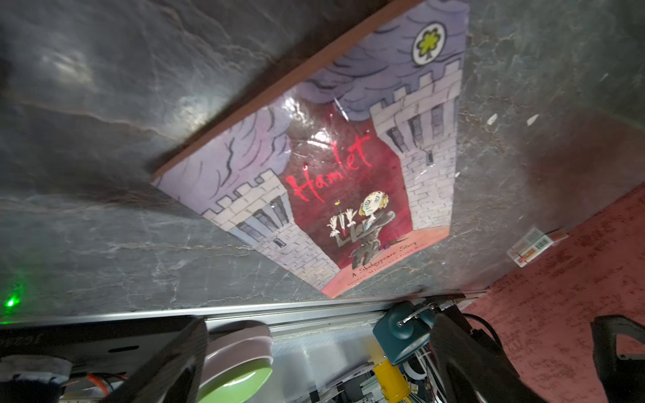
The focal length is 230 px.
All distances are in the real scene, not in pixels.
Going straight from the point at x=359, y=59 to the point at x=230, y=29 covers 4.4 centimeters.
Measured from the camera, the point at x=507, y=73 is 13.0 centimeters away.
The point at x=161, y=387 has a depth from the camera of 6.9 centimeters.
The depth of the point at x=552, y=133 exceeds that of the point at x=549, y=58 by 6.2 centimeters.
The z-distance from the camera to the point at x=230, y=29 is 7.2 centimeters.
